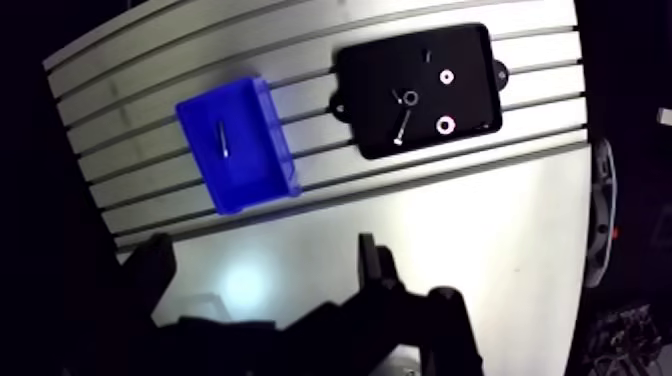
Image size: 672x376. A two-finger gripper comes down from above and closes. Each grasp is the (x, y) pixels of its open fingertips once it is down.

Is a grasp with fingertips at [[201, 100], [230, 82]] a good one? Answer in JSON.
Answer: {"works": false, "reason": "too_narrow"}

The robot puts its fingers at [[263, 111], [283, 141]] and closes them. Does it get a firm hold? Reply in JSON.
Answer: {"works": false, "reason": "too_narrow"}

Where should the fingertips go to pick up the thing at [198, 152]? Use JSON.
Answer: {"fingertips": [[256, 130], [291, 122]]}

